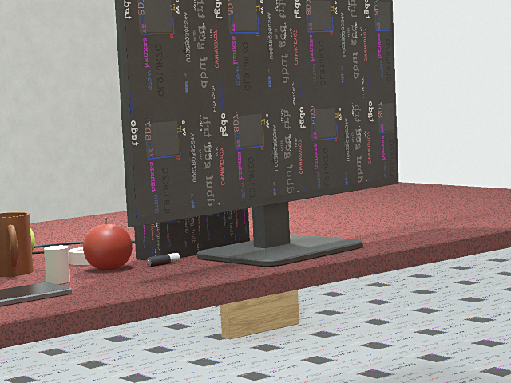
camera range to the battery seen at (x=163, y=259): 1.74 m
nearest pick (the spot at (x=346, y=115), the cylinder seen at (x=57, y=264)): the cylinder seen at (x=57, y=264)
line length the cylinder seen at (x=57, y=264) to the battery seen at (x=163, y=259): 0.18 m
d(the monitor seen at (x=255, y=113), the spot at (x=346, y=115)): 0.21 m
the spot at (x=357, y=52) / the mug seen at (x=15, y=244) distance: 0.63 m
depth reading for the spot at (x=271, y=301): 4.07 m
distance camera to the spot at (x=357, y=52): 1.92 m
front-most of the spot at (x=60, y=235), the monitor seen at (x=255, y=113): the monitor seen at (x=255, y=113)
